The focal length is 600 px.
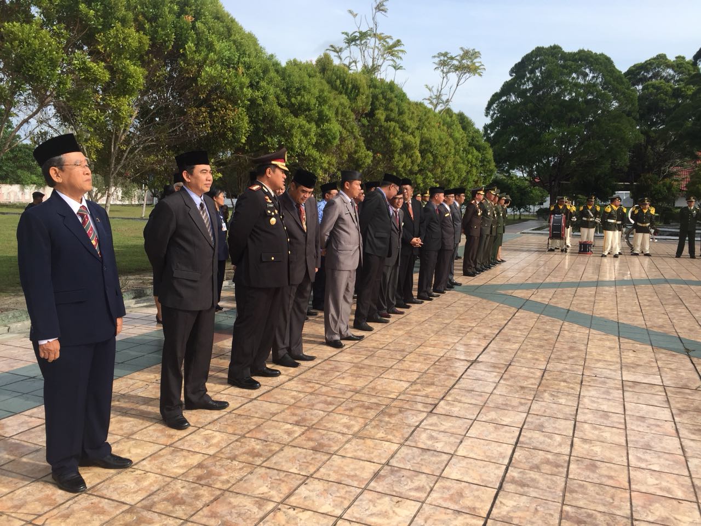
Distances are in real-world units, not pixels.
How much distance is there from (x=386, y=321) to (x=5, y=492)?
5291 mm

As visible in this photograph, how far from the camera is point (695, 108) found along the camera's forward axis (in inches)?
1420

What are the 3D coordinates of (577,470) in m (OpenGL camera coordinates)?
(1.38, -1.26, -3.66)

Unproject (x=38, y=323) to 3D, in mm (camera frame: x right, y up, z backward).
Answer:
(-1619, -314, -3113)

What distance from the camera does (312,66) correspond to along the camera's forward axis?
20.2 metres

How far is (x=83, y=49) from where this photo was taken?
9.81 meters

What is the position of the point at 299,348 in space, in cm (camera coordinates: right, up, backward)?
(-52, -86, -605)

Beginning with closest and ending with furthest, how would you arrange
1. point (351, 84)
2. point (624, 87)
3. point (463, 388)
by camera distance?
point (463, 388) < point (351, 84) < point (624, 87)

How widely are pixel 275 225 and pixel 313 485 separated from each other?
2.37 meters

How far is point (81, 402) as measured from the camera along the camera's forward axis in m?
3.38

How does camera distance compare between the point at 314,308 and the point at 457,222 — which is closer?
the point at 314,308

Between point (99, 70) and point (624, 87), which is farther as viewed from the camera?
point (624, 87)

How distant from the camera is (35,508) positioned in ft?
10.2

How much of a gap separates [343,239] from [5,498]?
13.6 ft

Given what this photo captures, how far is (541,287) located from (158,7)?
8.74 m

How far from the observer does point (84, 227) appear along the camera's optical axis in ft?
11.0

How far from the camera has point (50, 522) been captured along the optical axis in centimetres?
297

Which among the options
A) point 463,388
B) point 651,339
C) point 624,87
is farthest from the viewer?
point 624,87

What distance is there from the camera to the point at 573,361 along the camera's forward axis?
244 inches

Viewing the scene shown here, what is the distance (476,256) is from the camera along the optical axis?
13.8m

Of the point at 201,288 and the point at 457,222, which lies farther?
the point at 457,222

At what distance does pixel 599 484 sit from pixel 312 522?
1701 millimetres

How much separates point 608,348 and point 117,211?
2030 inches
